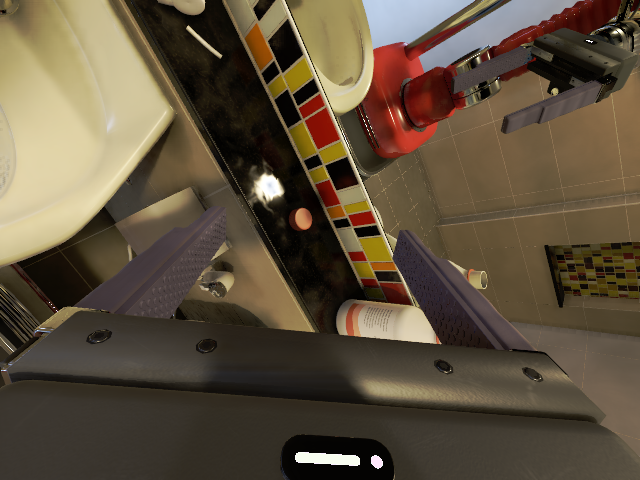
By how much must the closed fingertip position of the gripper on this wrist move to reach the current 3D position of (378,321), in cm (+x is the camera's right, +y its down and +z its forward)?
(8.8, 12.0, 20.4)

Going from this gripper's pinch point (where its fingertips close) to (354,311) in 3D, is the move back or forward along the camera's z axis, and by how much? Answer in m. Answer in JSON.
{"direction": "forward", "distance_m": 0.245}

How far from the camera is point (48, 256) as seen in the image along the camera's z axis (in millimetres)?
965

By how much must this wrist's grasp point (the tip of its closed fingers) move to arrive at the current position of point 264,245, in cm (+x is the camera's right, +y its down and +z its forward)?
(-7.9, 1.3, 23.3)

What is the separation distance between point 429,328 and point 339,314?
0.482ft

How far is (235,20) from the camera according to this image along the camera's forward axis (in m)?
0.394

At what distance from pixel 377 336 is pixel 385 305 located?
1.85 inches

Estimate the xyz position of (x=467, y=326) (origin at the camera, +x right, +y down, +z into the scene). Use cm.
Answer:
(5.9, 3.5, 11.6)

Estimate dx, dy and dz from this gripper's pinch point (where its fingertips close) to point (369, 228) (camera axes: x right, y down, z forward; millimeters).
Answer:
(80, -13, 231)

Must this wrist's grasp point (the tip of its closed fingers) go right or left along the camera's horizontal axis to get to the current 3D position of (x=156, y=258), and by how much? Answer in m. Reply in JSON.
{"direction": "left", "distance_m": 0.064}

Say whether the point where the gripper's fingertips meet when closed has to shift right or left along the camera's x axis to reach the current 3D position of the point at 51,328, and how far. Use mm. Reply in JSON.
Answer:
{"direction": "left", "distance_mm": 68}

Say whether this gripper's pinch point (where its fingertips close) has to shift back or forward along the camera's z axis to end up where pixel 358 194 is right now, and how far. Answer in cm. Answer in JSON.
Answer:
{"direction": "forward", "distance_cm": 20.9}

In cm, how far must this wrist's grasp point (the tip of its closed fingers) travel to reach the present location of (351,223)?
25.8

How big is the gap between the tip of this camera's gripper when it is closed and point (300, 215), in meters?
0.222

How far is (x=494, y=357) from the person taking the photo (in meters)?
0.079

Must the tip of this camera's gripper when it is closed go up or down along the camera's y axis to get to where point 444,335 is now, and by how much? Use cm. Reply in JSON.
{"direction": "down", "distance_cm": 4.8}

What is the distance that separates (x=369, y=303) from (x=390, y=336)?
0.070 m

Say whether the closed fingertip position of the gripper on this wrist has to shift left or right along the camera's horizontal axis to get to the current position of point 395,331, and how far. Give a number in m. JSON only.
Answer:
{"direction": "right", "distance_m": 0.106}

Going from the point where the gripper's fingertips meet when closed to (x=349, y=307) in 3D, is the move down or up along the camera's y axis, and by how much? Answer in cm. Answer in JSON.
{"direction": "down", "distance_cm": 11.3}

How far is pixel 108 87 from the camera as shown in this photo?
379mm
